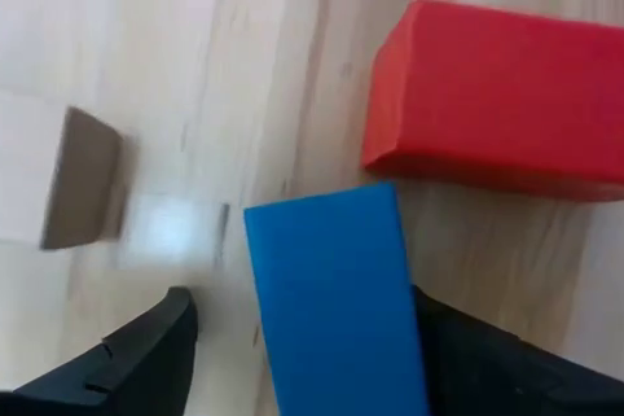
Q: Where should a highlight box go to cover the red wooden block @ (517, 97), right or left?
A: right
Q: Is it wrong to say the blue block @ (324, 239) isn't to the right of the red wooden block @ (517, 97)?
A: no
